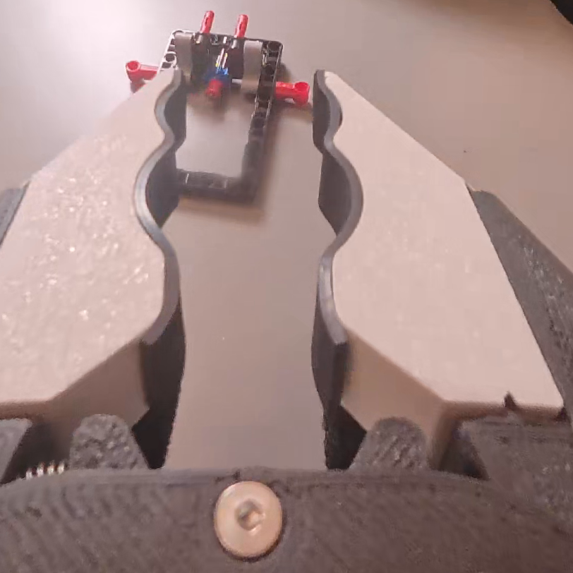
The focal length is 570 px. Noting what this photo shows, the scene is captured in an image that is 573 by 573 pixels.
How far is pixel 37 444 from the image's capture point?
0.067 meters

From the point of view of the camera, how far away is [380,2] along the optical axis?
28.7 centimetres

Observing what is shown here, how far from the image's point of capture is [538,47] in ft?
0.915

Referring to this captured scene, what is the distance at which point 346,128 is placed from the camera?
0.347 feet

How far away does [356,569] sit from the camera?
0.056 m

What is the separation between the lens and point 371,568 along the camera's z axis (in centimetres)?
5.6

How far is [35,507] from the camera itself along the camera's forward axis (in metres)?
0.057

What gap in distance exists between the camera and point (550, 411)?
0.071m

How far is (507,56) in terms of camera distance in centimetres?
27.5
